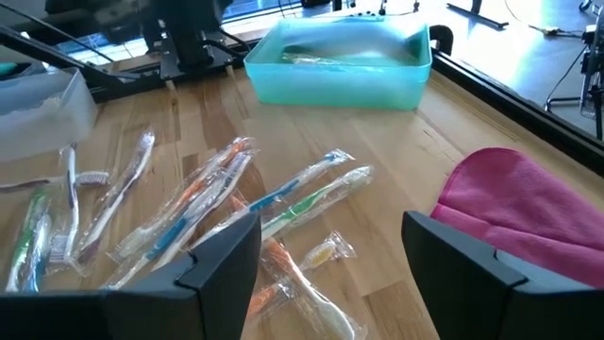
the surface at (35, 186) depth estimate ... 14.4 inches
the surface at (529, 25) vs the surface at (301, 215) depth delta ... 86.9 inches
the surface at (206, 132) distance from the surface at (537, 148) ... 16.3 inches
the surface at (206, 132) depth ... 16.9 inches
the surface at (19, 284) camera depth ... 10.5 inches
